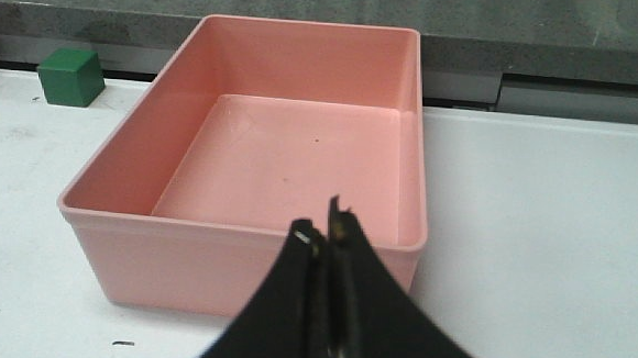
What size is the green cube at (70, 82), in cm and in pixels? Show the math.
Actual size ≈ 6.6 cm
Edges: (70, 49), (70, 105)
Size in pixels = 105 - 49 = 56 px
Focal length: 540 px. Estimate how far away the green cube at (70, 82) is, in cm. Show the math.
Depth = focal length · actual size / size in pixels = 540 · 6.6 / 56 = 63.6 cm
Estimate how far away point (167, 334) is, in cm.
38.7
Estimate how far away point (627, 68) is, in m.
0.579
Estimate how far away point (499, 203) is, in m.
0.503
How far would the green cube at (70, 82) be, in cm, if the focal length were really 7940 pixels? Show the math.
Depth = focal length · actual size / size in pixels = 7940 · 6.6 / 56 = 935.8 cm
